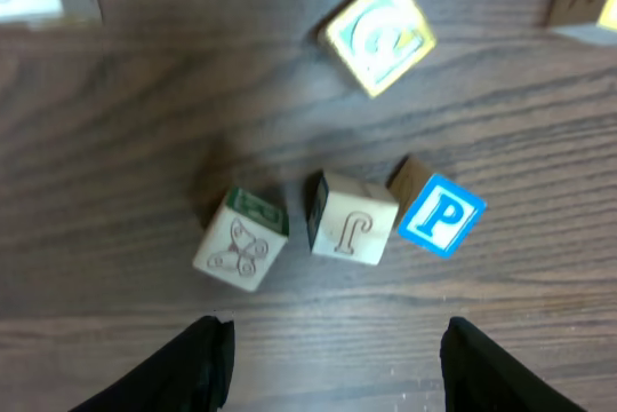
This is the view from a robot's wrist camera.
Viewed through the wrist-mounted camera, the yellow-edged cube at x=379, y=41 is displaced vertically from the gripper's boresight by 67 mm up.
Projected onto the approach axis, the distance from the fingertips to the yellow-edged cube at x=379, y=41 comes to 71 mm.
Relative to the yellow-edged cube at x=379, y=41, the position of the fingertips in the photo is lower.
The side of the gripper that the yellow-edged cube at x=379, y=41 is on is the right.
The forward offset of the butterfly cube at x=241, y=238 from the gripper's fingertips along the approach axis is 58 mm.
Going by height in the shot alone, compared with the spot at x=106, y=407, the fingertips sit higher.
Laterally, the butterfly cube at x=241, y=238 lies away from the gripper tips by 33 mm to the left.
